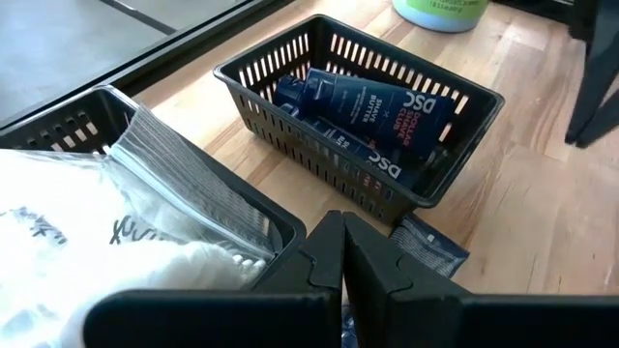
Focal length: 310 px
Q1. Tell me how far into the scene the spot at pixel <381, 142> sits, measured from the camera.
[A] 4 inches
[B] 9 inches
A1. B

Q2. I'd like to know which is nearer the camera: the spot at pixel <330, 250> or the spot at pixel <599, 143>.
[A] the spot at pixel <330, 250>
[B] the spot at pixel <599, 143>
A2. A

Q3. What's the camera depth reading for the spot at pixel <268, 88>?
[A] 9 inches
[B] 5 inches
A3. A

Q4. Is the spot at pixel <43, 124> more remote from the camera than the spot at pixel <584, 162>?
[A] No
[B] Yes
A4. A

